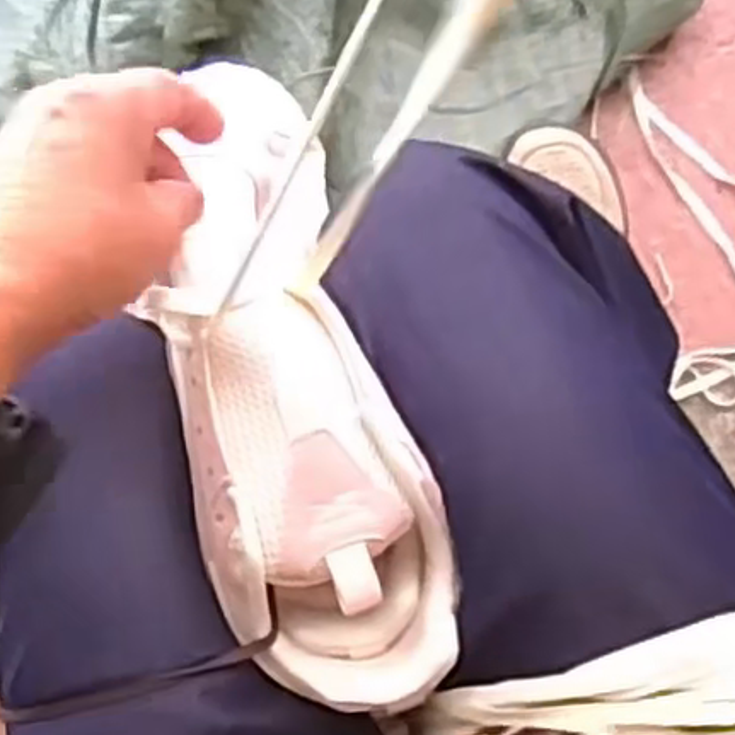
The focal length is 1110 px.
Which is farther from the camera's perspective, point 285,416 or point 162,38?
point 162,38

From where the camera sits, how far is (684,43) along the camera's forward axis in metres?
0.98

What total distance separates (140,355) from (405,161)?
5.22 inches

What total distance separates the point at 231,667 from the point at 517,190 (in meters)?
0.23

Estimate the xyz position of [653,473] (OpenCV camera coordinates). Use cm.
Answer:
(10.6, 4.0, 42.6)

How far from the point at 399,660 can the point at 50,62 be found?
2.228 ft

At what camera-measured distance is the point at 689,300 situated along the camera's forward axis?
93.2 cm

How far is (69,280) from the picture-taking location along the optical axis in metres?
0.31

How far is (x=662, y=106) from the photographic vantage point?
3.155 ft

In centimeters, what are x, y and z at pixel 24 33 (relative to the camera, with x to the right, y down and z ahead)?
(-30.4, -29.6, 98.1)

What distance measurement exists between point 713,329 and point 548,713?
0.57m

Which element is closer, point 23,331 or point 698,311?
point 23,331

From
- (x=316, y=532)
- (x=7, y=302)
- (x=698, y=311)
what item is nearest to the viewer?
(x=7, y=302)

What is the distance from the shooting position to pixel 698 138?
3.140 feet

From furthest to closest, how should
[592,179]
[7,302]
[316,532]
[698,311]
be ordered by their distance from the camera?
[698,311] → [592,179] → [316,532] → [7,302]

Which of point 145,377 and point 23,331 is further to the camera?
point 145,377

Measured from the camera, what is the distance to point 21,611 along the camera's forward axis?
0.43 meters

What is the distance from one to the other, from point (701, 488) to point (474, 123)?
1.870ft

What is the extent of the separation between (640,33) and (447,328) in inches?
22.61

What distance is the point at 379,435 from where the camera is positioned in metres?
0.42

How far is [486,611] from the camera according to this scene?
1.404 ft

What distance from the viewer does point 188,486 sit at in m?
0.44

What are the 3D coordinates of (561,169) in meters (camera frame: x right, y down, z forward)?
(0.139, -0.142, 0.840)
